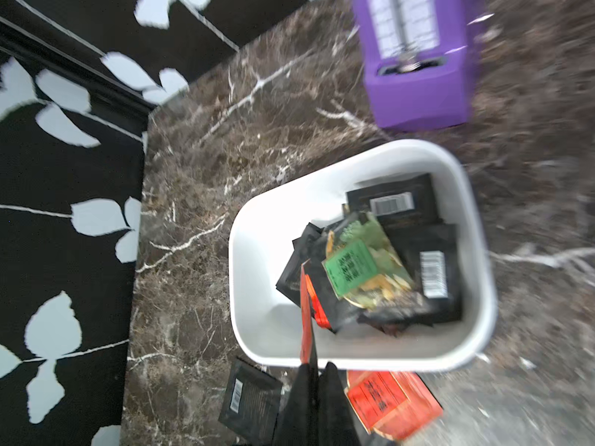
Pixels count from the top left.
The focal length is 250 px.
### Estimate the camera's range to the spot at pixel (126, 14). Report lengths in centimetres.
It's 43.4 cm away.

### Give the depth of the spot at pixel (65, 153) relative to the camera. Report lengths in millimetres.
Approximately 521 mm.

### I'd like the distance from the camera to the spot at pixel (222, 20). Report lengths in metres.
That's 0.432 m.

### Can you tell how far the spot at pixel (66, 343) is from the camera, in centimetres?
I'd say 48.3 cm.

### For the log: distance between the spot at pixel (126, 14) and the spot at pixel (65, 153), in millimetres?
That's roughly 271 mm.

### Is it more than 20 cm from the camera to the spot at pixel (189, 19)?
Yes

